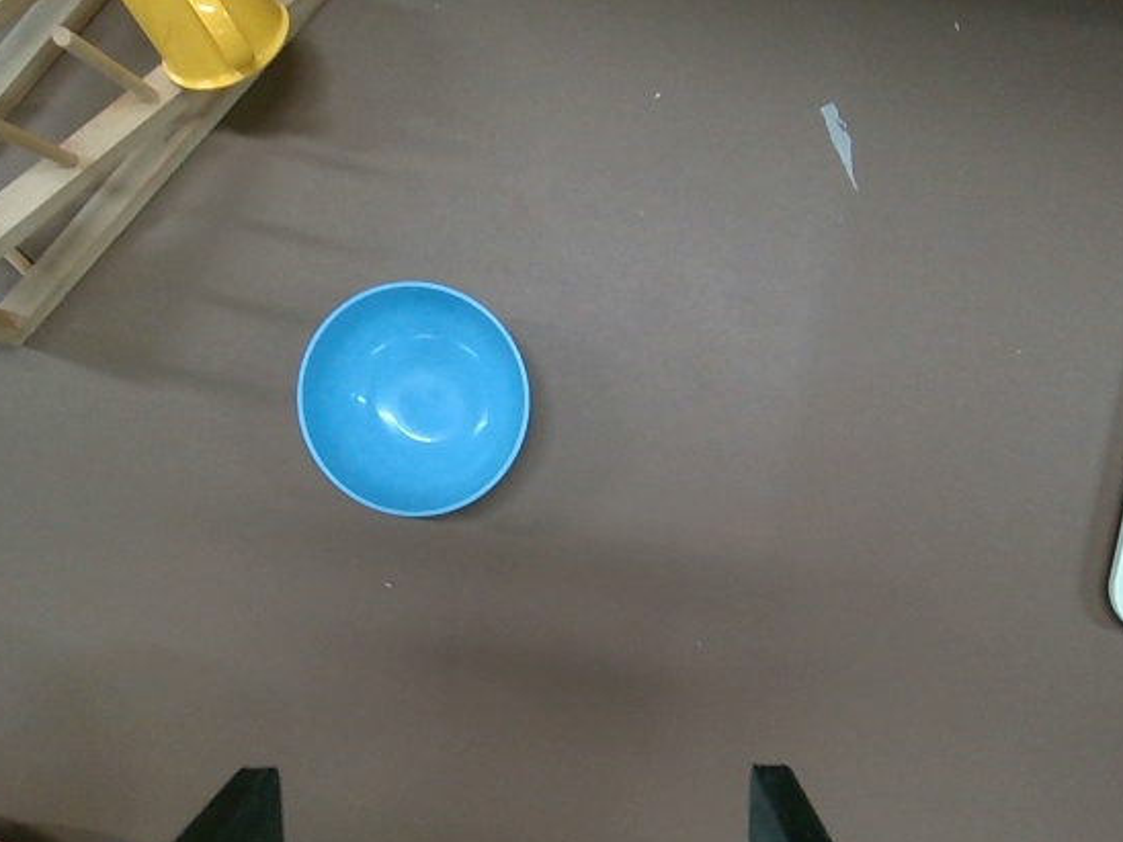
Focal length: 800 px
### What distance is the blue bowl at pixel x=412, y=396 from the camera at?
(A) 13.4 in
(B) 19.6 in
B

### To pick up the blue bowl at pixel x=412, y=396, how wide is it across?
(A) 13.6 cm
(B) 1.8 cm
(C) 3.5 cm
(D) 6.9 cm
A

